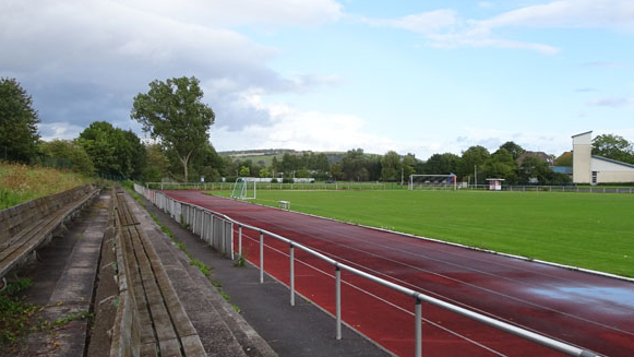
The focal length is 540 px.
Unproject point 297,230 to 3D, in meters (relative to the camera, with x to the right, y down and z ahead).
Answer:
(-0.68, 1.88, 19.49)

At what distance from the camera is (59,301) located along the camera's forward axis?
7.25m

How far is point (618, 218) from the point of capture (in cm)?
2563

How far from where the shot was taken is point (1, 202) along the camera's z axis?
12.1 meters

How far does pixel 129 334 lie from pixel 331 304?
5328mm

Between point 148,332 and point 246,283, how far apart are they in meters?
5.54

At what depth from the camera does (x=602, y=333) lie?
274 inches

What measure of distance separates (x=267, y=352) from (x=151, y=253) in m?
3.57

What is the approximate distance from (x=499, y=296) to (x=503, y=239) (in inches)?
336

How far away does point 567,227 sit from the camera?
842 inches

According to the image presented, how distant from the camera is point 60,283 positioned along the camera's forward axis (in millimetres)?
8452

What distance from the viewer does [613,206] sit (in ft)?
117

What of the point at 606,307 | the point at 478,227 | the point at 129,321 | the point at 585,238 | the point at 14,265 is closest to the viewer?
the point at 129,321

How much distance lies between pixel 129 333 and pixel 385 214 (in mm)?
25371

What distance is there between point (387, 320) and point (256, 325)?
1863mm

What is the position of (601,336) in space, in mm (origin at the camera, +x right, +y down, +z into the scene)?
(3673, 2041, 6812)

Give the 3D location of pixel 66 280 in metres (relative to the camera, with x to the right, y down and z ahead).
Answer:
(-3.90, 1.59, 8.70)

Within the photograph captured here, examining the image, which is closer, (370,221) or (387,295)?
(387,295)

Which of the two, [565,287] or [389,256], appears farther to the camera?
[389,256]

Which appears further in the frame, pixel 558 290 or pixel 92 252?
pixel 92 252

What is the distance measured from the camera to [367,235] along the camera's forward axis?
17.9 metres

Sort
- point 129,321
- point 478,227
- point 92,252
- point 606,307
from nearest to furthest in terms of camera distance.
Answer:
point 129,321 < point 606,307 < point 92,252 < point 478,227

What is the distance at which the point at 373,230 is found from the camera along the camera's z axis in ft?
63.1
